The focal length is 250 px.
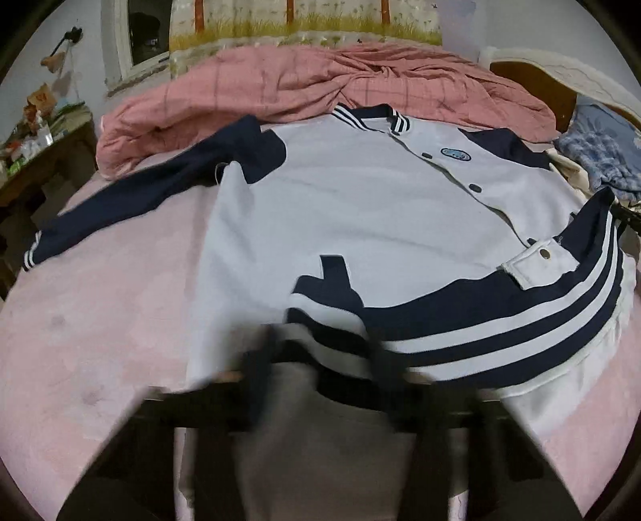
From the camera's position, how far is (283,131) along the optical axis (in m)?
0.42

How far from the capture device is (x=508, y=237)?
183mm

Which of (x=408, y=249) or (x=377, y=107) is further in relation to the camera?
(x=377, y=107)

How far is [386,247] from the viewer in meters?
0.18

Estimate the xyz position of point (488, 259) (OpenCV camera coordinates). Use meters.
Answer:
(0.139, -0.006, 0.166)

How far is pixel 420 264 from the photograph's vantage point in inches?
6.74

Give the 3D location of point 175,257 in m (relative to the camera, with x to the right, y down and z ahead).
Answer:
(-0.127, -0.009, 0.191)

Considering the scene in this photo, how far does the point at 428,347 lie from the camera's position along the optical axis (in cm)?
12.5

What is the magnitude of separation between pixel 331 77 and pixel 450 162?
0.46 meters

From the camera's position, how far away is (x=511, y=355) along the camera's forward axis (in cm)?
11.1

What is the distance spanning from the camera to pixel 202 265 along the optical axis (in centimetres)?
15.6

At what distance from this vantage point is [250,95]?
43.7 centimetres

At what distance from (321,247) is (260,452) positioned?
0.474 feet

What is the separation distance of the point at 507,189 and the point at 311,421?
0.37 meters

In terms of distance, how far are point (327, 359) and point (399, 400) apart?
5.8cm

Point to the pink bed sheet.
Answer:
[92, 320]

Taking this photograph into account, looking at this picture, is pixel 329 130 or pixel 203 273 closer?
pixel 203 273

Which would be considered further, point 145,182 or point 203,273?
point 145,182
